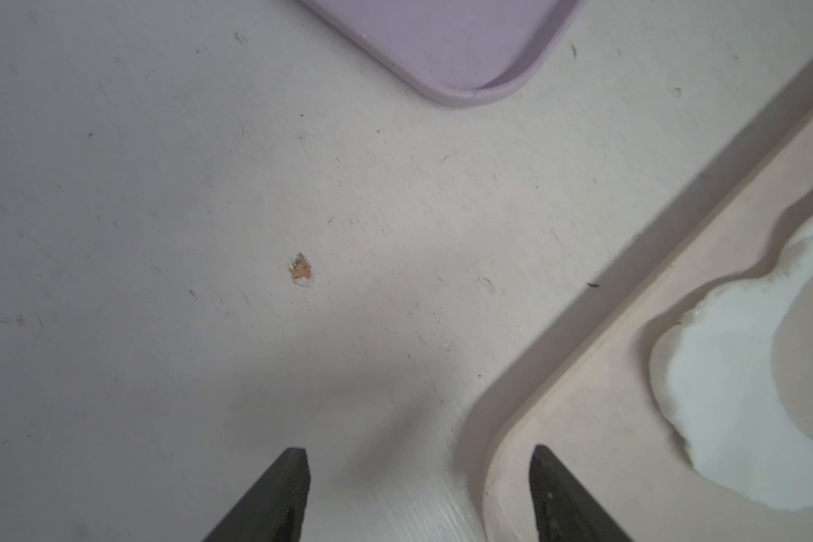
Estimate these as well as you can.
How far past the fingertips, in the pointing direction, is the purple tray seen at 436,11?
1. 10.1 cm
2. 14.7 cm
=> 1
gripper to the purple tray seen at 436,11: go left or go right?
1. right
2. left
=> 1
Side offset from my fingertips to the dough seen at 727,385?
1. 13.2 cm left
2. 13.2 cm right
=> 2
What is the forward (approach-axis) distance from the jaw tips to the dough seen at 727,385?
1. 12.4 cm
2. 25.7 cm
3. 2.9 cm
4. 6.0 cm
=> 3
